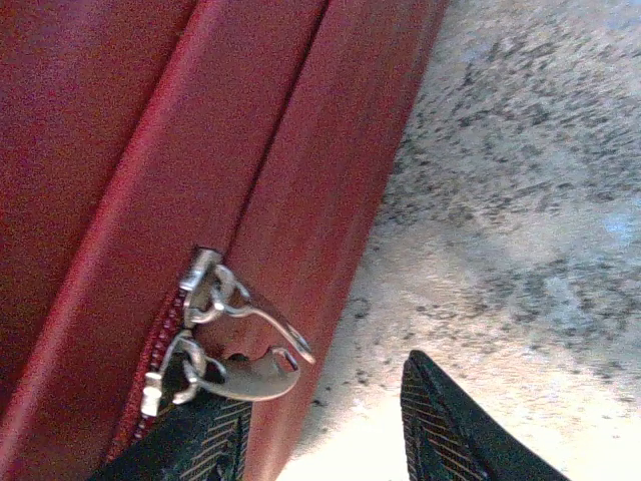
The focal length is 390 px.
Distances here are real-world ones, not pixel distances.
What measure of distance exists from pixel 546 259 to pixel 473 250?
0.029 m

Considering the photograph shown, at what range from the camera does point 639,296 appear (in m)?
0.147

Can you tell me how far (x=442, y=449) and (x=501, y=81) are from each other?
6.91 inches

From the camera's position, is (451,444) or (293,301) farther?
(293,301)

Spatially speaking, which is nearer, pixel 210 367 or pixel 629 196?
pixel 210 367

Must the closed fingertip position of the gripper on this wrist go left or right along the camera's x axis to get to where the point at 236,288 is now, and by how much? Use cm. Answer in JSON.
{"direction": "left", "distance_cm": 2.0}

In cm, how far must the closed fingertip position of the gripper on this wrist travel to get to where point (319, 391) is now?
10.2

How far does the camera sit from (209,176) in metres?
0.074

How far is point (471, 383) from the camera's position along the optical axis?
0.534ft

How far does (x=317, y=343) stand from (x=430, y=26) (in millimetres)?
156

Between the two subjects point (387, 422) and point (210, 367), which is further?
point (387, 422)

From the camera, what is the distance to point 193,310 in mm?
75

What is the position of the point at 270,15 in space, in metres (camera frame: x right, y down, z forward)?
(-0.010, -0.045, 0.079)

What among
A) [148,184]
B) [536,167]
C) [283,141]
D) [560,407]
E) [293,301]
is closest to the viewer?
[148,184]

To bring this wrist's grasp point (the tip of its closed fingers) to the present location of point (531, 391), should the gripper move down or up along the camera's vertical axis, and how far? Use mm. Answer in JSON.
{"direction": "down", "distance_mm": 28}

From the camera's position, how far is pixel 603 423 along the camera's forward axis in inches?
5.61

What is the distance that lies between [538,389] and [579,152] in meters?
0.100

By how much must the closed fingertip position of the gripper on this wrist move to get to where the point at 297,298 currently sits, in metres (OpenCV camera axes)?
(-0.009, -0.013, 0.030)

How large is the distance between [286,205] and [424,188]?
107 mm

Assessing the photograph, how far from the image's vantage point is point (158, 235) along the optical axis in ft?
0.219

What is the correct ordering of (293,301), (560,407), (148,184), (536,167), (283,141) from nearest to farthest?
1. (148,184)
2. (283,141)
3. (293,301)
4. (560,407)
5. (536,167)

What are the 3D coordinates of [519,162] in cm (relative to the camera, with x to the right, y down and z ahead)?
(8.9, -3.4, 17.5)

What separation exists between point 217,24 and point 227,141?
0.020 m

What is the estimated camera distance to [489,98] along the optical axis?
0.187m

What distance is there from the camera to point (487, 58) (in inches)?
7.57

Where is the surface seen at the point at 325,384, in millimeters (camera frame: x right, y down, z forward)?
(2, 70, 188)

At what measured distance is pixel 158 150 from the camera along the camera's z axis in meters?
0.063
